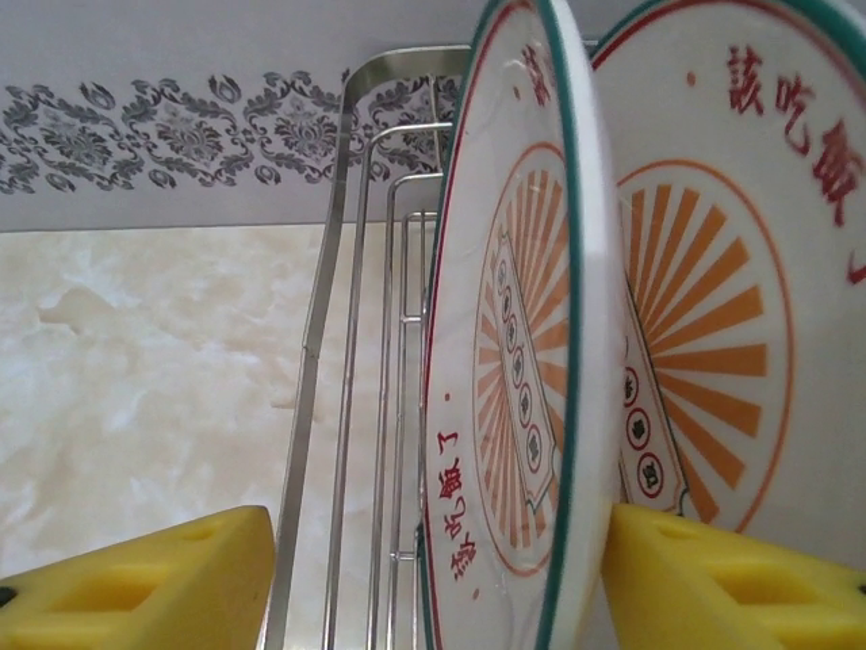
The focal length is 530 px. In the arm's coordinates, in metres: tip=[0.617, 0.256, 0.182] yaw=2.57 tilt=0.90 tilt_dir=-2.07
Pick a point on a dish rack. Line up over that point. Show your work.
Dish rack: at (435, 61)
Spot straight below the gripper: (468, 565)
Gap right in the image ≈ -0.004 m
Gap up in the image ≈ 0.187 m
Image right, in the arm's axes = (cos(yaw), sin(yaw)) = (cos(2.57), sin(2.57)) = (-0.841, 0.541)
Image up, in the arm's axes = (-sin(yaw), cos(yaw)) = (-0.541, -0.841)
Move = gap right × image right + gap up × image up = -0.004 × (-0.841, 0.541) + 0.187 × (-0.541, -0.841) = (-0.098, -0.159) m
Goal = tip + move = (0.617, 0.256) + (-0.098, -0.159) = (0.519, 0.097) m
Length of the move = √((-0.098)² + (-0.159)²) = 0.187 m
Already lined up (within 0.02 m)? 0.187 ≥ 0.02, so no
